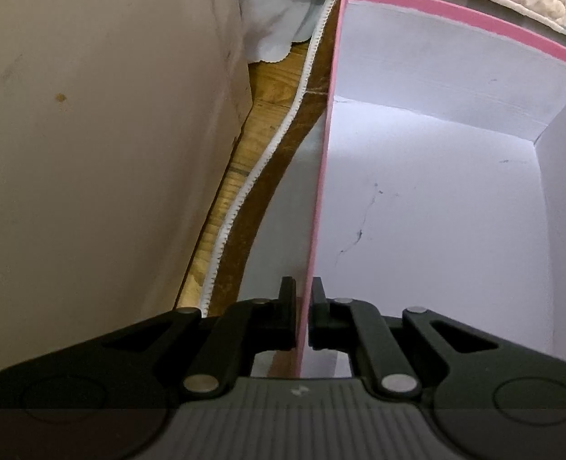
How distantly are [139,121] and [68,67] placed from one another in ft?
0.153

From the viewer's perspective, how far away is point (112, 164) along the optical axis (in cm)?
11.6

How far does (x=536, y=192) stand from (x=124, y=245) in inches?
11.65

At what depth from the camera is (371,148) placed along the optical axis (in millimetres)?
235

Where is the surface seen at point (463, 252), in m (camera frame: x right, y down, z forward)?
(0.124, 0.017, 0.212)

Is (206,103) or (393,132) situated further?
(393,132)

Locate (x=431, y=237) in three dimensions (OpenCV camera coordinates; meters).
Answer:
(0.101, 0.006, 0.216)

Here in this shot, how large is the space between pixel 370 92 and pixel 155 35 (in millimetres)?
173

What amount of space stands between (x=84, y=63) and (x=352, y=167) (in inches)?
7.27

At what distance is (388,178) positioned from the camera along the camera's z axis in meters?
0.229

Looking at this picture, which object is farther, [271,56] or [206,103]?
[271,56]

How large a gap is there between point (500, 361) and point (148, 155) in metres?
0.146

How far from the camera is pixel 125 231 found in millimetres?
137

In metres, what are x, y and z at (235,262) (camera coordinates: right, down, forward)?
(-0.031, 0.021, 0.217)

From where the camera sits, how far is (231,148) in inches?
9.33

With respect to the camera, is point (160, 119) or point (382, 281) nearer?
point (160, 119)

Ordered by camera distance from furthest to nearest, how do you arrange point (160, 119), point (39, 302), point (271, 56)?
point (271, 56)
point (160, 119)
point (39, 302)

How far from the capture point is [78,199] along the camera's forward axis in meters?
0.102

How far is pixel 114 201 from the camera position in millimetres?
124

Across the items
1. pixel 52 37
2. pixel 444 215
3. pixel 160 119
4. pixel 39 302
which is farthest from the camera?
pixel 444 215

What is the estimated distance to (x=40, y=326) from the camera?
0.094 m

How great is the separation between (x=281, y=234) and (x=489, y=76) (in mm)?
187

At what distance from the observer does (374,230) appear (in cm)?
21.9
